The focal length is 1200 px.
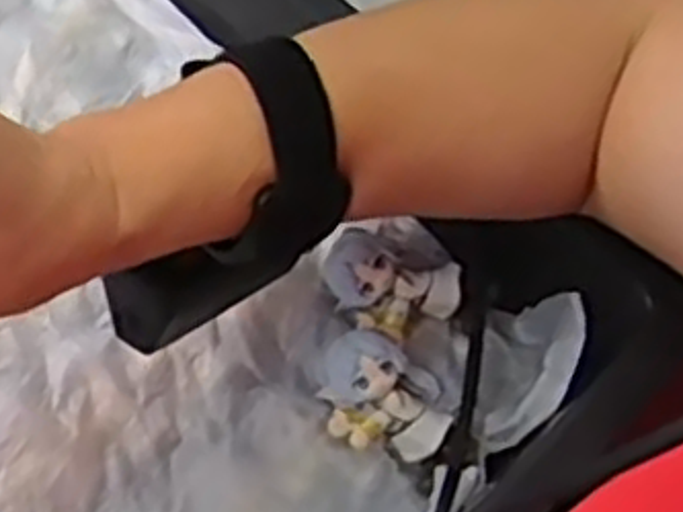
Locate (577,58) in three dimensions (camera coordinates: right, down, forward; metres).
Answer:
(0.070, -0.059, 0.370)

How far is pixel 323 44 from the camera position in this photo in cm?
36.4

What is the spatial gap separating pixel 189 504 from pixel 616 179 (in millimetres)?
178

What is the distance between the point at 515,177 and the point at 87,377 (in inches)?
6.57

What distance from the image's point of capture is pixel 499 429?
0.428m

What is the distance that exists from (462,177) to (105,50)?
18.8cm

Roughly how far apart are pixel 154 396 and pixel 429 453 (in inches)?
3.91

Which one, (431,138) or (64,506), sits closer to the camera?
(431,138)

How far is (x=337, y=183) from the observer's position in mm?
362

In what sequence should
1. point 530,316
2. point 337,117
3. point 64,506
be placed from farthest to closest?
point 530,316 > point 64,506 > point 337,117

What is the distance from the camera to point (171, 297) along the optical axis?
0.375 meters

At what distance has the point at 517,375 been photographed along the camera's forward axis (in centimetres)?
45.3

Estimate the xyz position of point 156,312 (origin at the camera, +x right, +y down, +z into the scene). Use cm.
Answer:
(-5.9, 1.8, 37.9)

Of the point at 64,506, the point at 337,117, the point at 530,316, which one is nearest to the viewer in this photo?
the point at 337,117

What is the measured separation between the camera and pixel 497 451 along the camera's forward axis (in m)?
0.421

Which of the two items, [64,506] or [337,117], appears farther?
[64,506]

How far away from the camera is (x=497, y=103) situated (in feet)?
1.197

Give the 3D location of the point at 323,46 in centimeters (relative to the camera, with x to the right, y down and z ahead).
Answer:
(-0.6, -6.4, 36.4)

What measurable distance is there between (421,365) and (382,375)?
2.7 cm

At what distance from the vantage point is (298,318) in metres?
0.451

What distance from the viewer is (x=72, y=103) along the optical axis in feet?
1.563

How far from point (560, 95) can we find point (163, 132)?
4.74 inches
